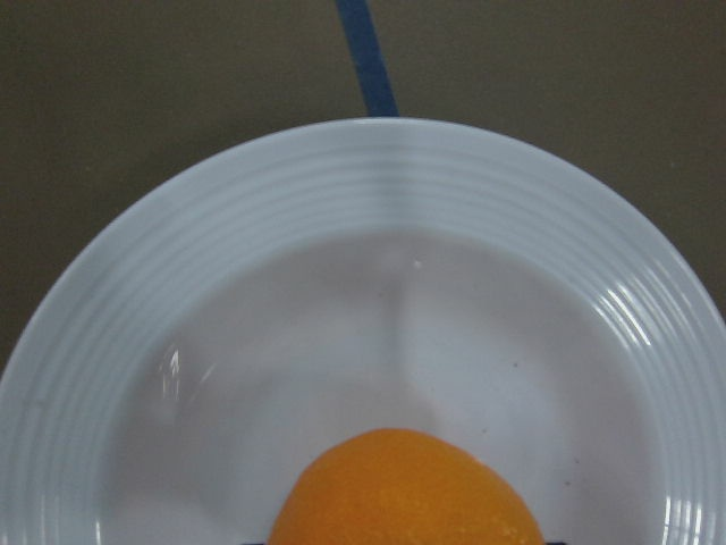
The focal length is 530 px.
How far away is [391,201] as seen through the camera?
15.3 centimetres

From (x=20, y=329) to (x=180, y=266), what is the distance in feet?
0.22

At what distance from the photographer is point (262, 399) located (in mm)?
165

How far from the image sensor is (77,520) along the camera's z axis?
0.470ft

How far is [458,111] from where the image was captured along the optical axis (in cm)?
18.1

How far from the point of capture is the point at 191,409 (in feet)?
0.52

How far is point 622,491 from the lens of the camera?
0.17 meters

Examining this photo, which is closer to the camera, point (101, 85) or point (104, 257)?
point (104, 257)

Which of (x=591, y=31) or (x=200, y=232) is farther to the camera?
(x=591, y=31)

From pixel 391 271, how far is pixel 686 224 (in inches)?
4.45

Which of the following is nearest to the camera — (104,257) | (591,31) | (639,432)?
(104,257)

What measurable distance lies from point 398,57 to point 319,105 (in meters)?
0.03

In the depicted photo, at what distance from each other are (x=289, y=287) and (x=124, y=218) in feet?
0.16

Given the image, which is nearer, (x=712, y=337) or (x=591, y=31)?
(x=712, y=337)

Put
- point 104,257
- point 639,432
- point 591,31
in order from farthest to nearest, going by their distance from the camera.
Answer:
1. point 591,31
2. point 639,432
3. point 104,257

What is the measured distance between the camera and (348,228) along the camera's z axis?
6.12 inches

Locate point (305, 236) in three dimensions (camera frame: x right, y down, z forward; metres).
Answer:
(-0.017, -0.011, 0.154)

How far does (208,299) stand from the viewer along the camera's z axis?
0.498 ft

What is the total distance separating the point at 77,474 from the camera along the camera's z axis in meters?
0.14

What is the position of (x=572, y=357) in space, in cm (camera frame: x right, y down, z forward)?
(6.7, 2.6, 16.8)

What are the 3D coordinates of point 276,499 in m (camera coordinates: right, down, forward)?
(-0.027, 0.070, 0.164)

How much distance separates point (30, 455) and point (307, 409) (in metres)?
0.08

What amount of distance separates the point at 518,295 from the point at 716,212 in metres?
0.09
